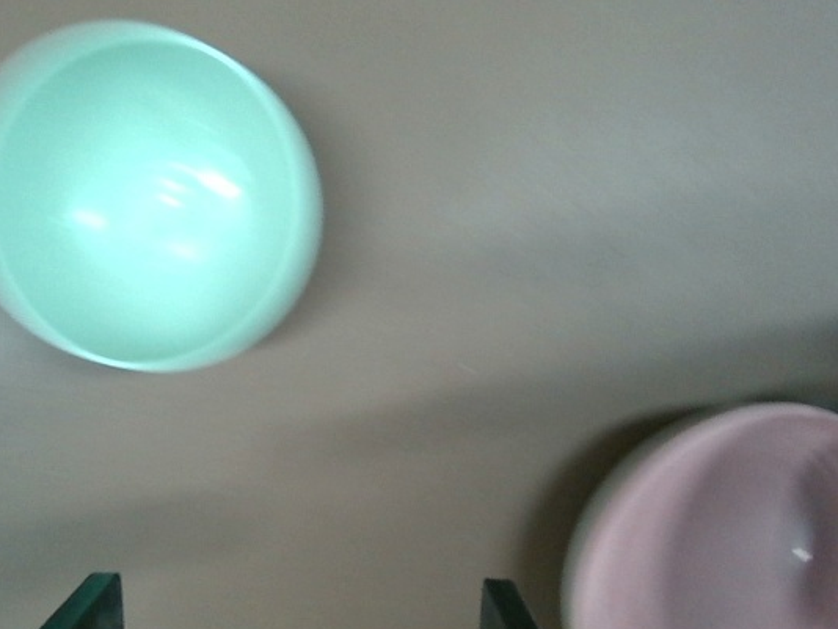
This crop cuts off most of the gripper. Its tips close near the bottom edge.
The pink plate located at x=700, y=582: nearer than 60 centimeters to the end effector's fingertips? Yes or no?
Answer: Yes
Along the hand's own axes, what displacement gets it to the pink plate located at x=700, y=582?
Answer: Right 20.9 centimeters / down 6.3 centimeters / forward 16.4 centimeters
